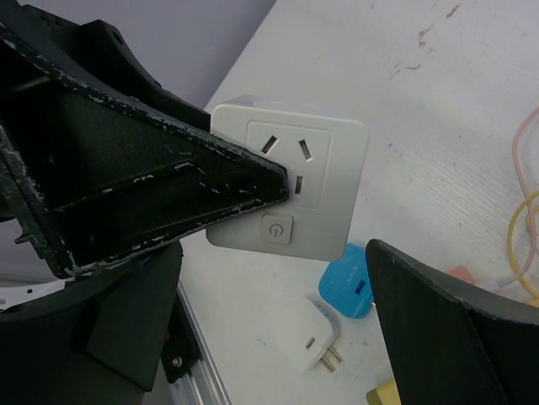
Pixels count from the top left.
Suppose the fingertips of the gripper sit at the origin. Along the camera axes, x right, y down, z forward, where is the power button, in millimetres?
1, -8, -18
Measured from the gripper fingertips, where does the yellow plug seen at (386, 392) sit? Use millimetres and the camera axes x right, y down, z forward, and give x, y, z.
91, 133, 118
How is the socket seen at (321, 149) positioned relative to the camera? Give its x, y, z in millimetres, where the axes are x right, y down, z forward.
16, -21, 120
